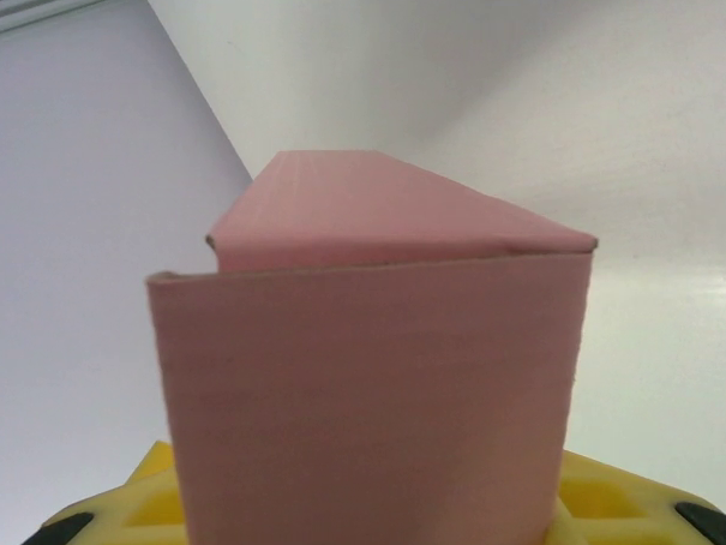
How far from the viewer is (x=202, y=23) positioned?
1.711 feet

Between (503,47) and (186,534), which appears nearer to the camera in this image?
(186,534)

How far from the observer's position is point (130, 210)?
660 mm

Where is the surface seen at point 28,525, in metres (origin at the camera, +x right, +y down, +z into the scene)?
(-0.433, 0.327, 0.610)

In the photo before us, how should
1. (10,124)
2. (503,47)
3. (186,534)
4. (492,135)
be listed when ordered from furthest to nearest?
(10,124)
(492,135)
(503,47)
(186,534)

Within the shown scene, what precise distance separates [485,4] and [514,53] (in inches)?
0.98

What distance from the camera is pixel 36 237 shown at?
0.617 m

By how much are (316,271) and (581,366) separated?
0.923ft

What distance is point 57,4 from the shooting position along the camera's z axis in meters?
0.620

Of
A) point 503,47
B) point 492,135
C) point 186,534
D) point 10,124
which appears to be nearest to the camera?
point 186,534

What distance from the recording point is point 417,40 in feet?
0.823

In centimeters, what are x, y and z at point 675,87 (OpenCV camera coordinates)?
(10.7, -6.4, 15.7)

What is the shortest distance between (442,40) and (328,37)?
0.117 metres

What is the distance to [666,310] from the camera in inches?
8.26

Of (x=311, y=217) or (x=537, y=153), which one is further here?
(x=537, y=153)

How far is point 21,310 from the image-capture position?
0.609 m

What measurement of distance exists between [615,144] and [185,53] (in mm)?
627

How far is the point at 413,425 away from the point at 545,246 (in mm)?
26

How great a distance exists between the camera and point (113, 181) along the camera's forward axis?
653mm

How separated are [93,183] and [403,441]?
712 mm

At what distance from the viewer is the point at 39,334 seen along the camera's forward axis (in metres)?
0.616

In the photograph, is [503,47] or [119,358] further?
[119,358]

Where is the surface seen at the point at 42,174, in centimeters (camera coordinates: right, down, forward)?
(-42.4, -12.9, 62.2)
